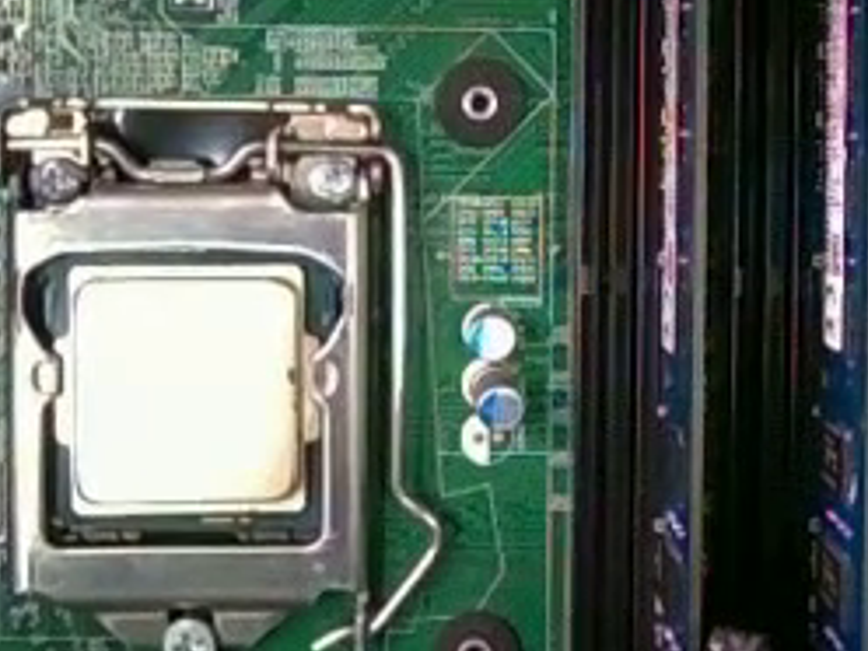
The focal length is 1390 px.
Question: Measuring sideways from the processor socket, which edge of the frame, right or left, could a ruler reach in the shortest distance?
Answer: left

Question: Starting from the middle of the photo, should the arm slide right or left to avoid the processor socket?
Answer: right

